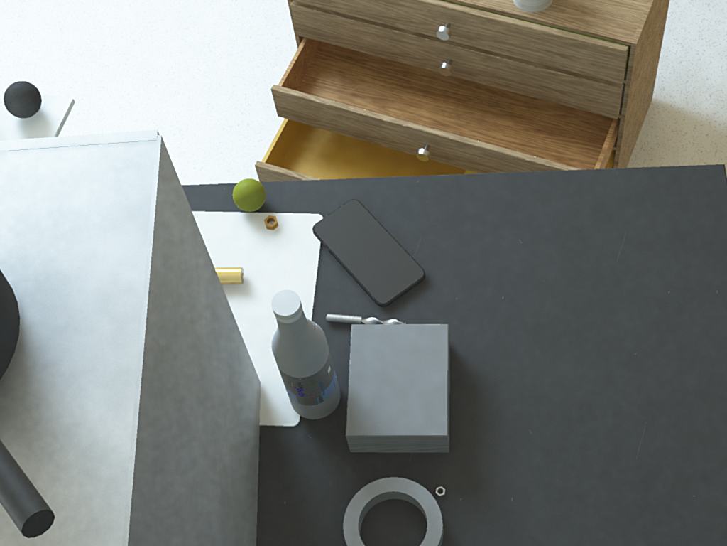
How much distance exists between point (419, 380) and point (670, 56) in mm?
1550

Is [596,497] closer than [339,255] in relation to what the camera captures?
Yes

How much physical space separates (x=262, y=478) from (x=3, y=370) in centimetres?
52.3

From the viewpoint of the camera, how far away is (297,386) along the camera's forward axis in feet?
4.38

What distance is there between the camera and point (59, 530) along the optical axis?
85.0 centimetres

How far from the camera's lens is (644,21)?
206.3 centimetres

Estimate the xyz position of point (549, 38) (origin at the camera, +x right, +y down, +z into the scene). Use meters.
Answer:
(0.322, -0.407, 2.098)

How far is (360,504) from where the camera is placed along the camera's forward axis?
1.33 meters

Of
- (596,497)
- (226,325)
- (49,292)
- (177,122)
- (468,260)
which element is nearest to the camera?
(49,292)

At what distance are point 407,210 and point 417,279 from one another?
11.0cm

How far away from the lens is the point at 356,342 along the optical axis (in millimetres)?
1404

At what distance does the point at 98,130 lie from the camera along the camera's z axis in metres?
2.71

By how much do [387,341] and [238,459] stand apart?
0.779 ft

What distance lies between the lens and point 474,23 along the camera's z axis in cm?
214.4

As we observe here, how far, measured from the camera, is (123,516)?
2.789 ft

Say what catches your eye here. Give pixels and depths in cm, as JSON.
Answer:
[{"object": "box", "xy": [399, 388], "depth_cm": 137.0}, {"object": "bottle", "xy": [303, 359], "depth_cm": 128.7}]

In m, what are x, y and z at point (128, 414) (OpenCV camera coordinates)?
(-0.173, 0.104, 0.889)

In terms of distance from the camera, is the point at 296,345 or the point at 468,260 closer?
the point at 296,345
